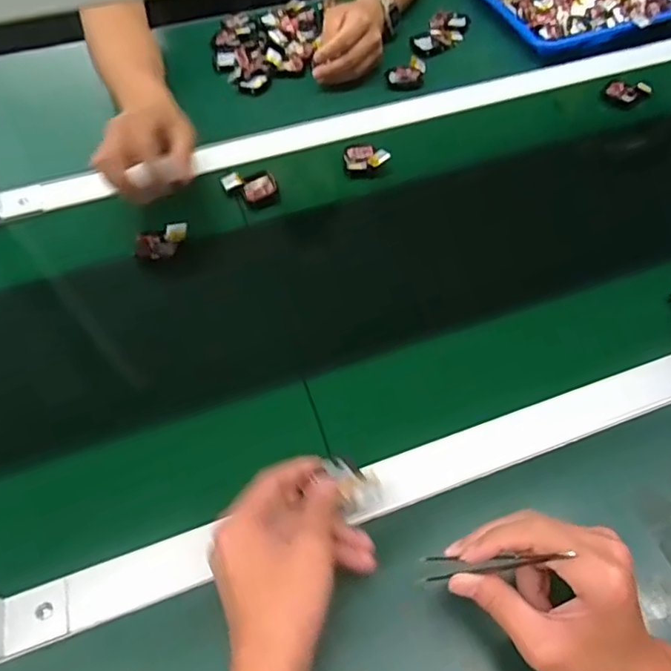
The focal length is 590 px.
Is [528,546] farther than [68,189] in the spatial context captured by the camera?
No

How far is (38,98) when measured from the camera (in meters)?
0.80

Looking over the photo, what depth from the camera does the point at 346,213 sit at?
0.66 metres

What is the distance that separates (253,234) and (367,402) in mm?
221

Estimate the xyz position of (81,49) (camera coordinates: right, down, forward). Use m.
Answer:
(-0.301, -0.350, 0.786)

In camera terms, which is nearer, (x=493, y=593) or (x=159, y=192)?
(x=493, y=593)

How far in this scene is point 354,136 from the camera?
679mm

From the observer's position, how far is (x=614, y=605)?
29.9 centimetres

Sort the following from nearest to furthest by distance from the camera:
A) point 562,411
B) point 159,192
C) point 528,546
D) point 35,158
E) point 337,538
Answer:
point 528,546, point 337,538, point 562,411, point 159,192, point 35,158

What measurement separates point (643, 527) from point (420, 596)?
17.5 centimetres

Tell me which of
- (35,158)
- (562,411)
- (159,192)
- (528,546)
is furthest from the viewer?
(35,158)

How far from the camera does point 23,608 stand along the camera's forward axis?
44.3cm

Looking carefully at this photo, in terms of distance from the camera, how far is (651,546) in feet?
1.33

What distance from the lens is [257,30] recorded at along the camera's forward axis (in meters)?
0.83

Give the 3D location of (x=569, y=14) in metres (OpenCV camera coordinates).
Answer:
(0.322, -0.438, 0.778)

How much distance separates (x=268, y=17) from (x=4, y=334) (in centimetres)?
55.3

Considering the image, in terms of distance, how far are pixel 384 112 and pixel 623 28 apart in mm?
365

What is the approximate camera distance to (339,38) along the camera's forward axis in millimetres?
723

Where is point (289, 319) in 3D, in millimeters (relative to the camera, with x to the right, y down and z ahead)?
(-46, -17, 677)

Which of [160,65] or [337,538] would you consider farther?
[160,65]

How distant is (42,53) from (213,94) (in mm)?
198

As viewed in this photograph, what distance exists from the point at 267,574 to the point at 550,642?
0.17 m

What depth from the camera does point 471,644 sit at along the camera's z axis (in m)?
0.39
